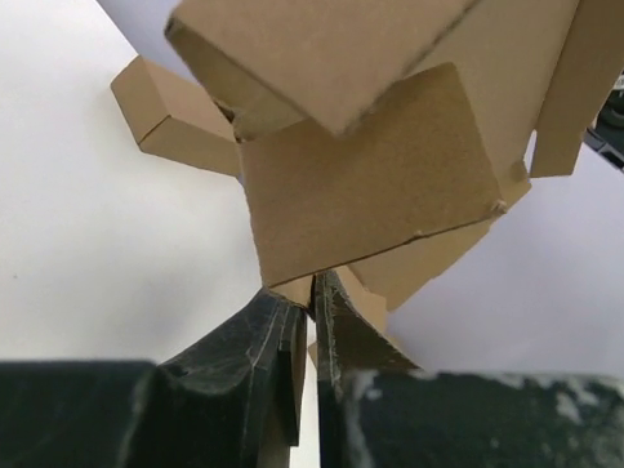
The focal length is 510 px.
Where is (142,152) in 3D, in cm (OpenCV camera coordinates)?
(-18.2, -8.8, 54.5)

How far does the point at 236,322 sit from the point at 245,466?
40mm

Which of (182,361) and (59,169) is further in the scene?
(59,169)

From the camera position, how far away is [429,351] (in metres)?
0.752

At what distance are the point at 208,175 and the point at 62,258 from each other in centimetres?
28.7

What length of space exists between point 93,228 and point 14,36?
22.8cm

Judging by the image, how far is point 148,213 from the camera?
0.491 meters

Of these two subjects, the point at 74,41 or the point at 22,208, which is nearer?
the point at 22,208

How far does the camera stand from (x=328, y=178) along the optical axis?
0.090 meters

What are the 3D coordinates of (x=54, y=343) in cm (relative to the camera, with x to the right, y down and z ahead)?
(-16.4, 7.0, 32.6)

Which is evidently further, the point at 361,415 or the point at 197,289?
the point at 197,289

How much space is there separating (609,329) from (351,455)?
783 millimetres

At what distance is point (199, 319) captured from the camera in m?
0.456

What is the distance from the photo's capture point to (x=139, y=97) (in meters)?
0.551

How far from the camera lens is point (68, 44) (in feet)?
1.824

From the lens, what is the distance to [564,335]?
2.306ft

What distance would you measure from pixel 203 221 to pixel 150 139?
0.341 ft

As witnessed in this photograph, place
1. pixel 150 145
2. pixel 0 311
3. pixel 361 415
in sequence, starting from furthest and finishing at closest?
pixel 150 145, pixel 0 311, pixel 361 415

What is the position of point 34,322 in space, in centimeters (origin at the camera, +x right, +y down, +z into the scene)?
(-17.6, 5.6, 32.3)

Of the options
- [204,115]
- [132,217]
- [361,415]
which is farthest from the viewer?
[204,115]

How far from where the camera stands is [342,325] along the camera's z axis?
0.315 feet

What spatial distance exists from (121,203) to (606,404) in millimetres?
476

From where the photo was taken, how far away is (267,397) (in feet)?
0.226
